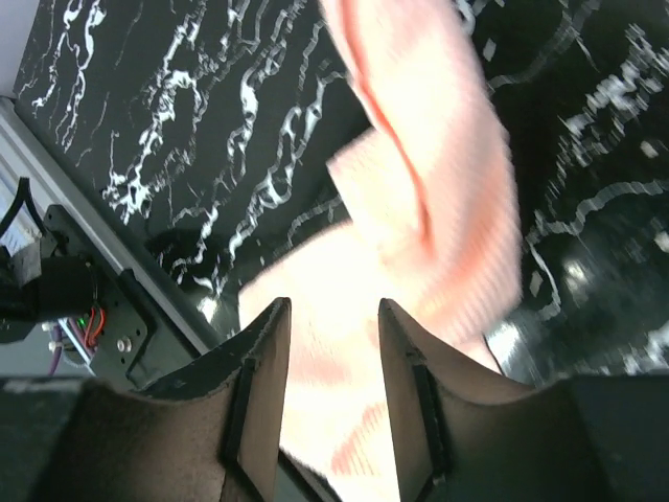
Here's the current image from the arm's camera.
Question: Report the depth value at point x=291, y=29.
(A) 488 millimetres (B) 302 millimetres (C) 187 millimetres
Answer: B

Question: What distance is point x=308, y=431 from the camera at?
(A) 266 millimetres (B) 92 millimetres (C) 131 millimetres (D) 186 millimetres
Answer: A

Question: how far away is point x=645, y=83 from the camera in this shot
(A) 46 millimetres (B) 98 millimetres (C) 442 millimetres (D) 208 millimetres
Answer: D

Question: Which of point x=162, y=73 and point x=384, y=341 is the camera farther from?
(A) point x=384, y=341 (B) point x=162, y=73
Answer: B

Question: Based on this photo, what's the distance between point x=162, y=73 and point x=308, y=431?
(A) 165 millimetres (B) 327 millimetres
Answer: B

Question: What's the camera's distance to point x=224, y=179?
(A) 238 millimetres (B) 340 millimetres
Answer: B

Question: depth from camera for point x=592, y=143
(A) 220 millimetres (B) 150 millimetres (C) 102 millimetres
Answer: A

